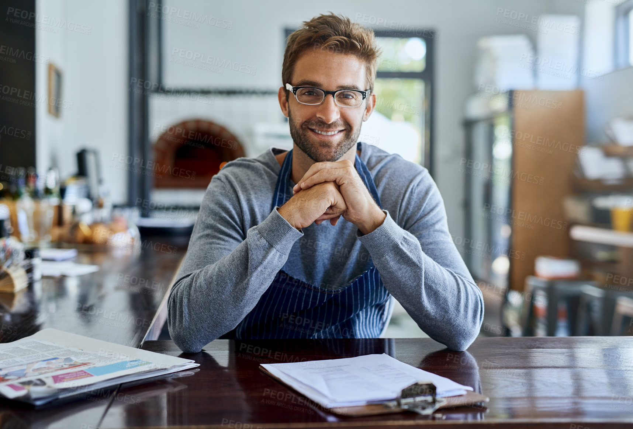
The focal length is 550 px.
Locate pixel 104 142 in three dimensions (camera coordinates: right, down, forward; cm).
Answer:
(-182, -62, 477)

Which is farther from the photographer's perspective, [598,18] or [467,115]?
[467,115]

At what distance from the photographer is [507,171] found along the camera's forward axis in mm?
4488

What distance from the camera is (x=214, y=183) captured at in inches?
53.7

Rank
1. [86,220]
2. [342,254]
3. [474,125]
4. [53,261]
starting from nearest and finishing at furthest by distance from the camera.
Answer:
1. [342,254]
2. [53,261]
3. [86,220]
4. [474,125]

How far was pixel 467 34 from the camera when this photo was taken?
5340 mm

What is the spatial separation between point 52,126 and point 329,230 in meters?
2.94

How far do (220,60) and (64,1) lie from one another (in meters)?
1.38

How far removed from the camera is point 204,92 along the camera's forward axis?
5031 millimetres

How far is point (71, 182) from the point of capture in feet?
10.5

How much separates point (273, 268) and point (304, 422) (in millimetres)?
409

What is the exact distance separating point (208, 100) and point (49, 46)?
5.42 feet

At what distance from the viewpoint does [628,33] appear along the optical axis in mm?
3793

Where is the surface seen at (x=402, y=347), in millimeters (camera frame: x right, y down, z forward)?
(168, 261, 1088)

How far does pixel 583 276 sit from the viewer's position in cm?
372

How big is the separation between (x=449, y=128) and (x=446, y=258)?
4365 millimetres

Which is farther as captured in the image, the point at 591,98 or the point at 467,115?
the point at 467,115

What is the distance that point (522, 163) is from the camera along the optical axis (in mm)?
4176

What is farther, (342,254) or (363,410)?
(342,254)

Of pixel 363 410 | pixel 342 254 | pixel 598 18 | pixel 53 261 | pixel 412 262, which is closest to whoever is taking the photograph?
pixel 363 410

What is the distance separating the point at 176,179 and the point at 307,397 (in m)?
4.48

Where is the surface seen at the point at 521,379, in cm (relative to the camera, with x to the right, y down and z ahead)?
(33, 27, 89)

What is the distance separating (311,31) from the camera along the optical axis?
1329mm
